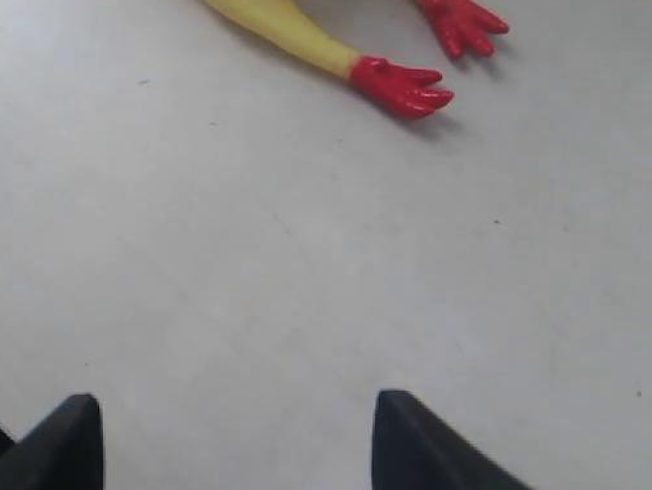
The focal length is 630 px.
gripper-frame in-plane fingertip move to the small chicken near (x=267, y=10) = right: 1in / up: 3in
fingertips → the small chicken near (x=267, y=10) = 9in
